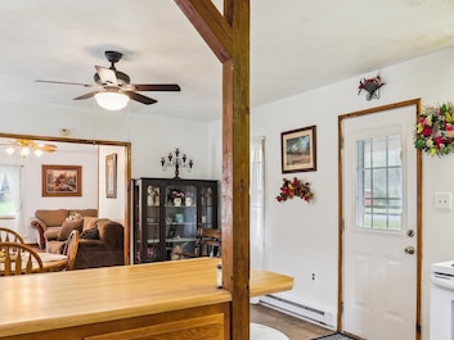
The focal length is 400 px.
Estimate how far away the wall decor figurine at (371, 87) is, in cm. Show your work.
Edge pixels: (358, 93), (384, 82)
Real span: about 24.5 cm
Apparent span = sqrt((384 - 358)^2 + (93 - 82)^2) = 28 px
Depth = focal length * real span / apparent span = 400 * 24.5 / 28 = 350.0 cm
